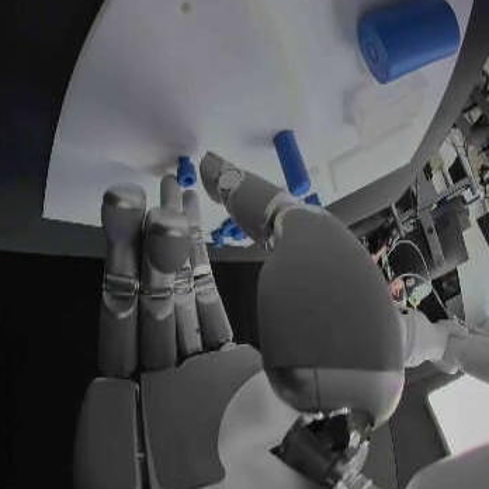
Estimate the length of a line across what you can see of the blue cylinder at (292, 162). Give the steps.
True span: about 4.1 cm
Edge pixels: (282, 131), (302, 194)
Span in the image = sqrt((302 - 282)^2 + (194 - 131)^2) = 66 px
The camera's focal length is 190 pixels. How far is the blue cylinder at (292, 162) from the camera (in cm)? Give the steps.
Depth = focal length * true span / span in the image = 190 * 4.1 / 66 = 11.8 cm
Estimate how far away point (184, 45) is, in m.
0.069
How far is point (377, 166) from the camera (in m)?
0.242
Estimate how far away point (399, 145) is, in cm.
19.5
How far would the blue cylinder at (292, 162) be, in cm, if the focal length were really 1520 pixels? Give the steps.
Depth = focal length * true span / span in the image = 1520 * 4.1 / 66 = 94.4 cm
